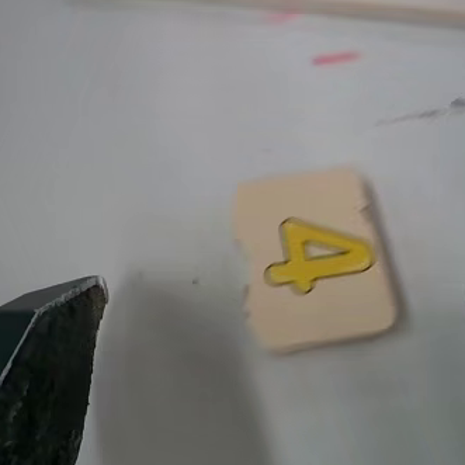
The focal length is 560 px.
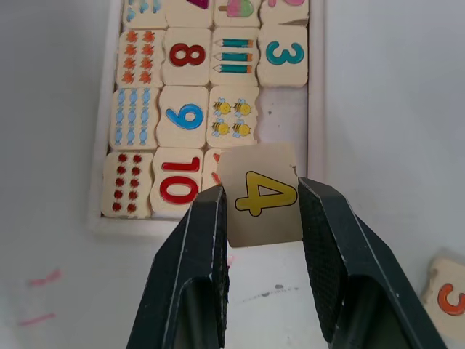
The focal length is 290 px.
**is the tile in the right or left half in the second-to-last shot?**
right

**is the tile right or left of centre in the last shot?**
left

